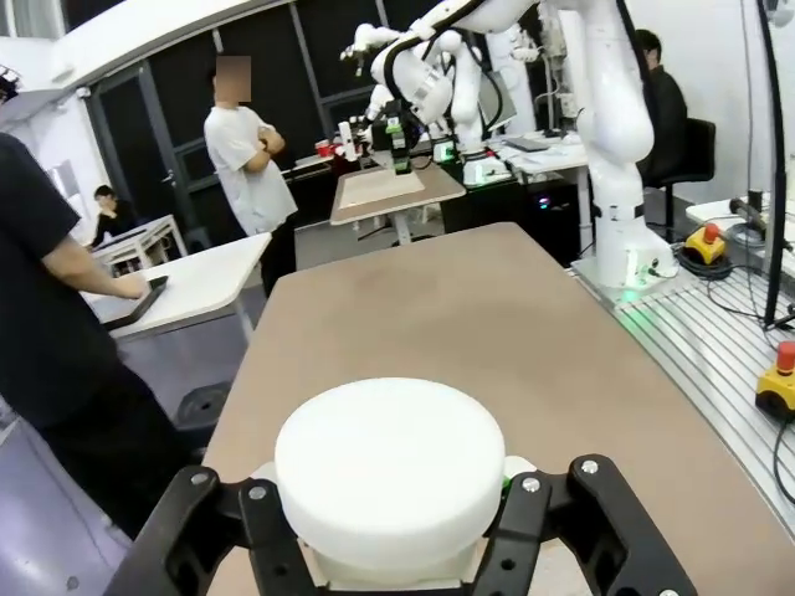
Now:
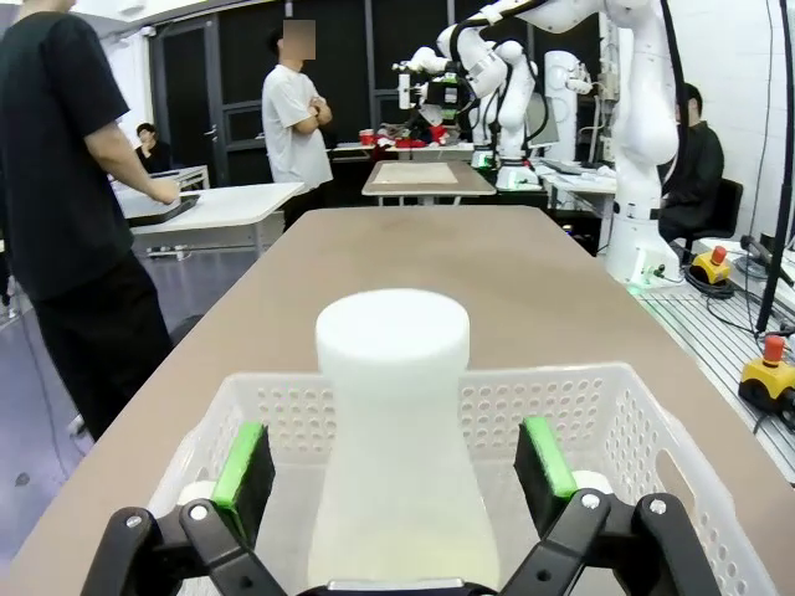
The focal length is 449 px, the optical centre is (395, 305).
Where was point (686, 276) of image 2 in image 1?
[680, 260]
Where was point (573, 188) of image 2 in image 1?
[542, 168]
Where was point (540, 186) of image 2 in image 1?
[509, 174]
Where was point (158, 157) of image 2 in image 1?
[122, 216]
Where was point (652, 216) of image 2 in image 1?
[637, 214]
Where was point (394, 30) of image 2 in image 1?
[327, 35]
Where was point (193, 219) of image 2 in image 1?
[167, 310]
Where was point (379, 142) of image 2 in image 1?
[337, 151]
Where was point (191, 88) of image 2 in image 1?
[139, 139]
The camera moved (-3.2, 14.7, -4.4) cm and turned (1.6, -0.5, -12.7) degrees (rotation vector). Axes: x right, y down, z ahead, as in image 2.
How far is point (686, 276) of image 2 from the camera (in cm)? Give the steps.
In image 1: (680, 260)
Lens distortion: too large to triangulate
Estimated depth ≈ 95.2 cm
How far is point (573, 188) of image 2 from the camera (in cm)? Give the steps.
In image 1: (542, 168)
Lens distortion: too large to triangulate
Estimated depth ≈ 194.0 cm
